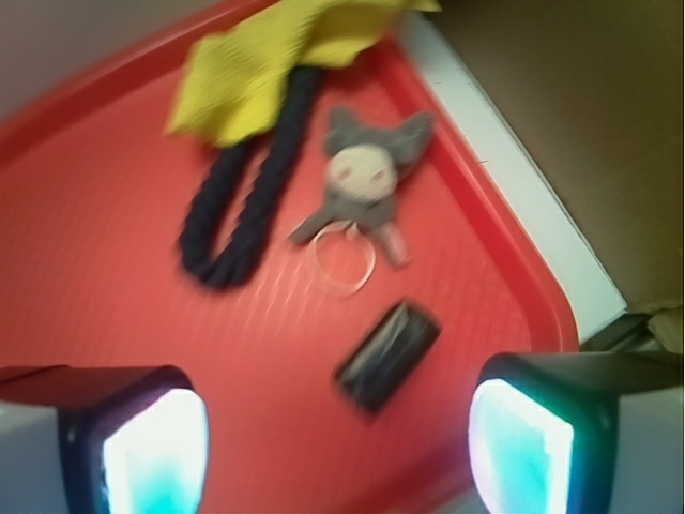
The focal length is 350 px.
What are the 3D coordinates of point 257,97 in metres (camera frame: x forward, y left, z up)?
(0.220, 0.043, 0.104)

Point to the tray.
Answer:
(96, 268)

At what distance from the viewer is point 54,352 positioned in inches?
8.22

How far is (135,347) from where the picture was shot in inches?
8.16

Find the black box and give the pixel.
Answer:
[387, 356]

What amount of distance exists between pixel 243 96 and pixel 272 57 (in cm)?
3.1

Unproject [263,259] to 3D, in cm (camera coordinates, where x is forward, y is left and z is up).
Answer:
(21.6, 3.8, 0.2)

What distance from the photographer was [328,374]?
20.3cm

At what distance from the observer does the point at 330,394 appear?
0.659 ft

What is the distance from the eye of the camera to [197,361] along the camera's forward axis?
0.204 m

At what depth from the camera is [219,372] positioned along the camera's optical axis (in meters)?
0.203

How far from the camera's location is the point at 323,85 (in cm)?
23.9

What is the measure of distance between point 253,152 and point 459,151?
0.425 ft

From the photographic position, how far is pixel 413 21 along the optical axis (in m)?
0.247
